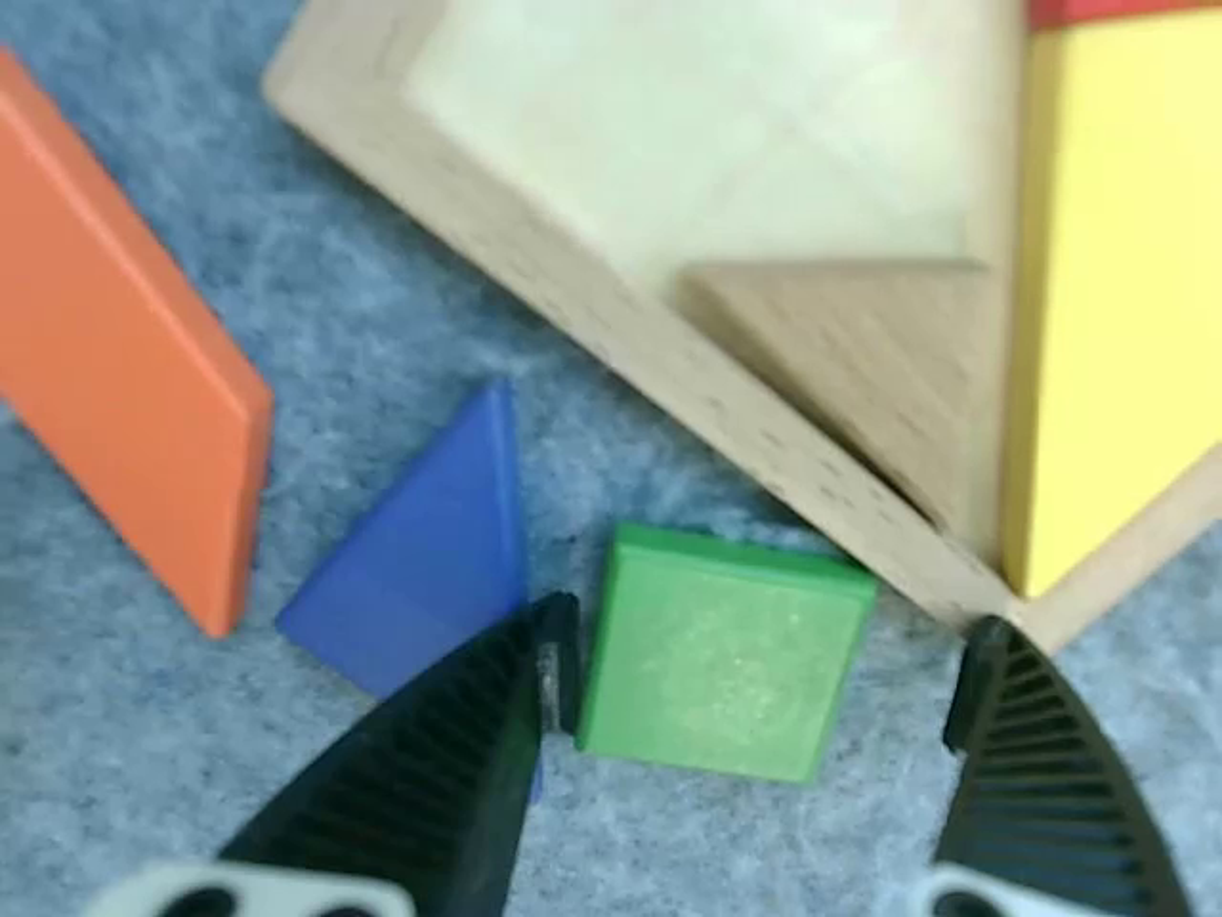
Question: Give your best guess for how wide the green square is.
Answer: I'd estimate 3.4 centimetres.

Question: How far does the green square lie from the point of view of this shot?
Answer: Approximately 11.5 centimetres.

